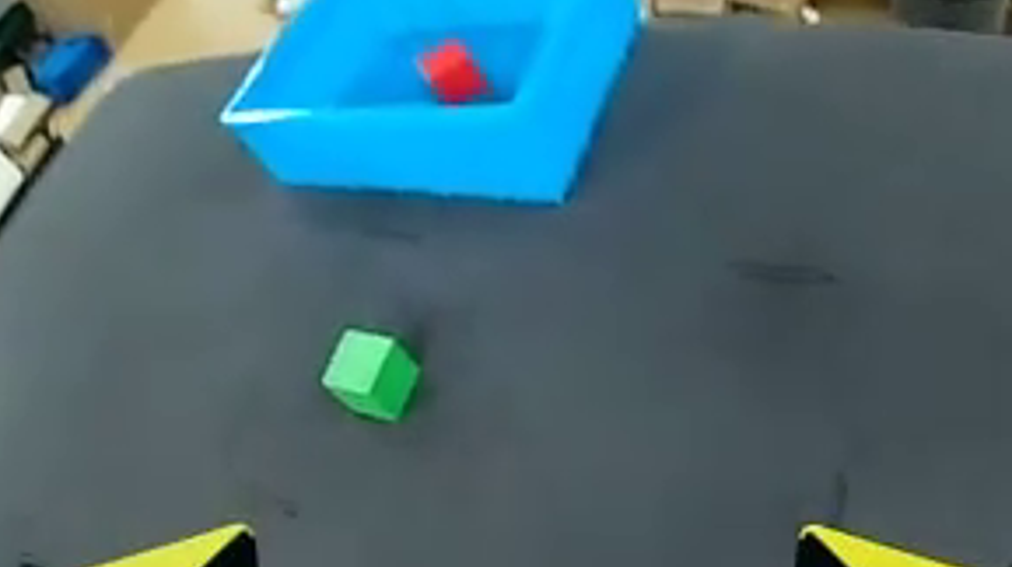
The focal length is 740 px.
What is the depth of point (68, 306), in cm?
49.8
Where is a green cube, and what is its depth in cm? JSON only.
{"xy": [369, 372], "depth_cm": 32.6}
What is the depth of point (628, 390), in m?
0.312
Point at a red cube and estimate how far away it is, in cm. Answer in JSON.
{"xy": [446, 68], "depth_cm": 43.6}
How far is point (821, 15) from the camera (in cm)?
143.0
